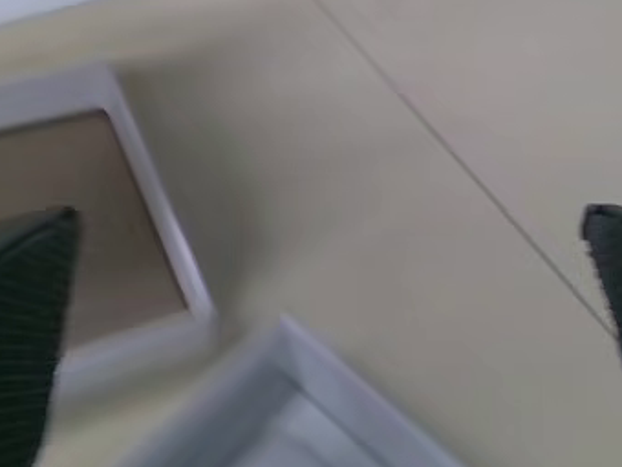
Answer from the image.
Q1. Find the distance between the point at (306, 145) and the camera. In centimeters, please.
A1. 25.7 cm

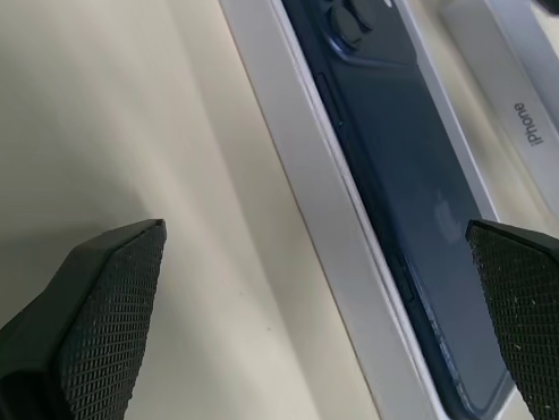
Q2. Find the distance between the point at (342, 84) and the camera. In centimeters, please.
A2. 14.2 cm

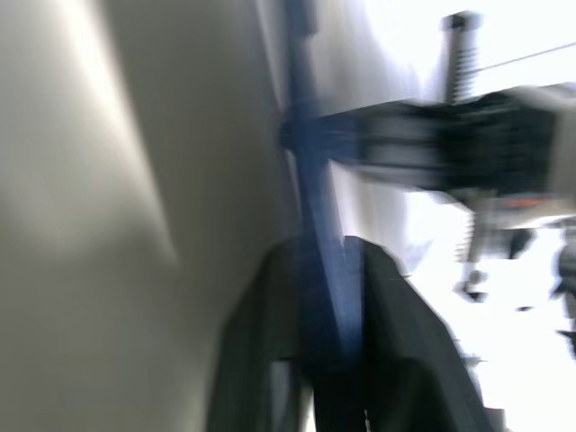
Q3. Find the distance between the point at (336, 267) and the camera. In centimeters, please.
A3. 6.7 cm

